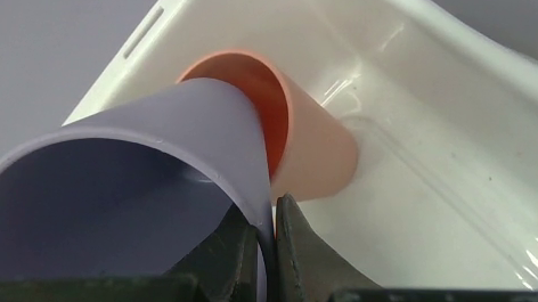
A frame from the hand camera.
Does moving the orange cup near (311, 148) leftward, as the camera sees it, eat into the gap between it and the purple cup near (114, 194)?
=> yes
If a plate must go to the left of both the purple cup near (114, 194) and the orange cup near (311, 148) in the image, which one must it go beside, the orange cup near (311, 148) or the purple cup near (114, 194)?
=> the purple cup
